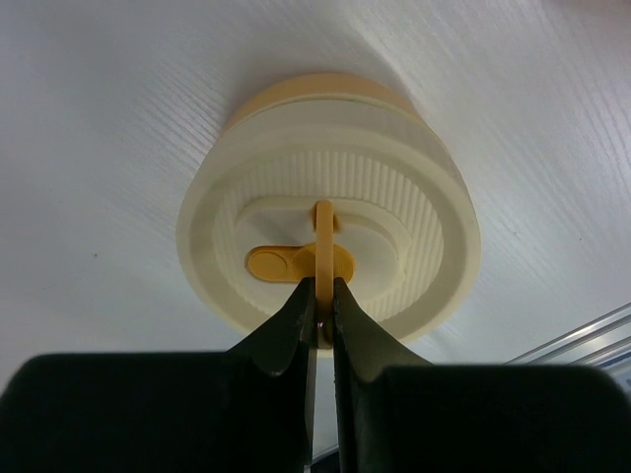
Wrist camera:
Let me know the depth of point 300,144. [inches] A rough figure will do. 5 inches
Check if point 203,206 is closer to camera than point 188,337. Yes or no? yes
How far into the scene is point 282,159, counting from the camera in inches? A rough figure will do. 5 inches
